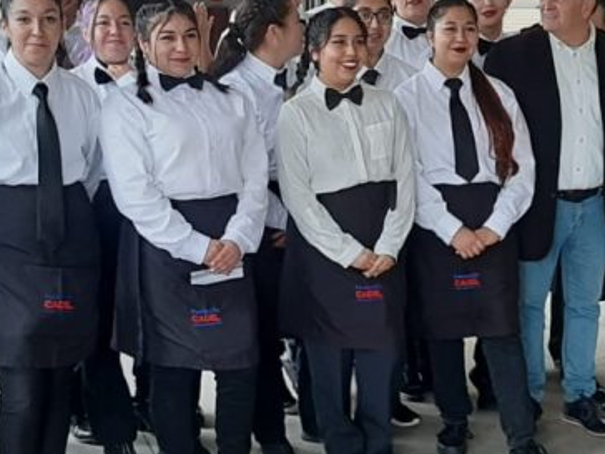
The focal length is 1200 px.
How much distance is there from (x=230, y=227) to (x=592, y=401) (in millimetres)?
1712

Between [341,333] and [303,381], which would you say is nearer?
[341,333]

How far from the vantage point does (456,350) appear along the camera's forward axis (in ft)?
14.0

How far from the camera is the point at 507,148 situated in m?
4.02

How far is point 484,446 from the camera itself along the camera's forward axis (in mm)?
4368

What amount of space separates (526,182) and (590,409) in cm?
100

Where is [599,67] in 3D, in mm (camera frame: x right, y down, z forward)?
(1071, -576, 4262)

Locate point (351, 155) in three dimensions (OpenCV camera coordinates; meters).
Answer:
(0.16, -0.23, 3.79)

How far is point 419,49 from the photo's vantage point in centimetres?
482

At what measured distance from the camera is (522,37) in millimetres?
4271

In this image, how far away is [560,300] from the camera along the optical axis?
16.3ft

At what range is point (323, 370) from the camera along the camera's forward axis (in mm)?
3987

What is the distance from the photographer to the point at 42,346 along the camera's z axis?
11.2 feet

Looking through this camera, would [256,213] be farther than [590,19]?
No

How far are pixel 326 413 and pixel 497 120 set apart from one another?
44.9 inches

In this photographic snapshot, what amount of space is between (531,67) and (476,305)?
89cm

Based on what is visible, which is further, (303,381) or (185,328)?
(303,381)

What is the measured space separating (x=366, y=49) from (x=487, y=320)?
0.99 metres

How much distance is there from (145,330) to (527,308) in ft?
4.83

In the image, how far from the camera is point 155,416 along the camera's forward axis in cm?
384

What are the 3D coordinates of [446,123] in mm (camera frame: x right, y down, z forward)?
(485, -347, 4009)
